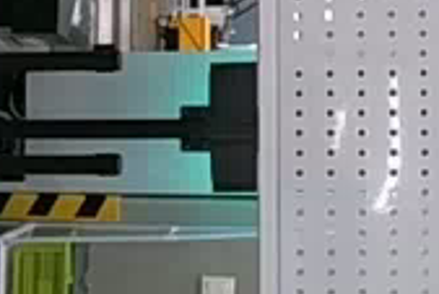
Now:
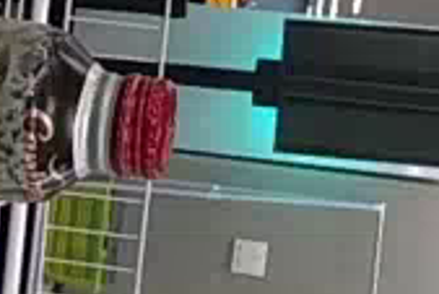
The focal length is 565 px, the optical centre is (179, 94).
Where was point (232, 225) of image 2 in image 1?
[196, 263]
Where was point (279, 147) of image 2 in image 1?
[217, 186]
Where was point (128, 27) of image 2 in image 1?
[79, 80]
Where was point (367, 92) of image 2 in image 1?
hidden
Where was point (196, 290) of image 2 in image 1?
out of view
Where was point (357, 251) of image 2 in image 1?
hidden
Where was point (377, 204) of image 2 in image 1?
hidden
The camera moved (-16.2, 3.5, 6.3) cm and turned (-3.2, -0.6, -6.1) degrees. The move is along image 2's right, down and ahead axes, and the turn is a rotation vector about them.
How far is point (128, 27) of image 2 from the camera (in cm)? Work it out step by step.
Same point in image 1: (79, 80)
Lens distortion: small
With the camera's turn undone = (79, 80) rotated by (3.2, 0.6, 6.1) degrees = (88, 38)
Shift in x = 88 − 128 = -40 px
Pixels from centre = 88 − 179 = -91 px
Depth = (focal length × move right − pixels from centre × move ahead) / shift = (565 × (-16.2) − (-91) × 6.3) / (-40) = (-9153 − (-573.3)) / (-40) = -8579.7 / (-40) = 214.5 cm
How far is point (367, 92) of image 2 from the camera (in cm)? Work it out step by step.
Same point in image 1: hidden, so can't triangulate
Estimated depth ≈ 129.8 cm
